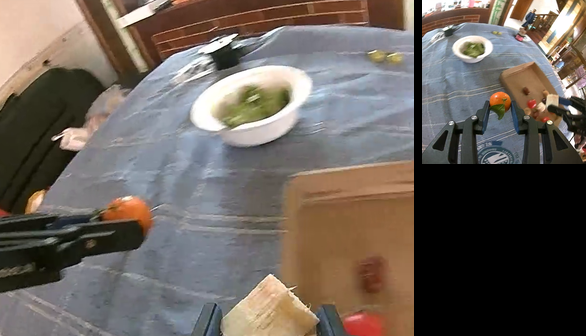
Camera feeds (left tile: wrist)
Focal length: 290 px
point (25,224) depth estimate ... 18 cm.
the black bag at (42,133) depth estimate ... 122 cm.
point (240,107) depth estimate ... 36 cm.
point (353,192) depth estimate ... 26 cm.
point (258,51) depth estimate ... 58 cm.
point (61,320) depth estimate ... 30 cm.
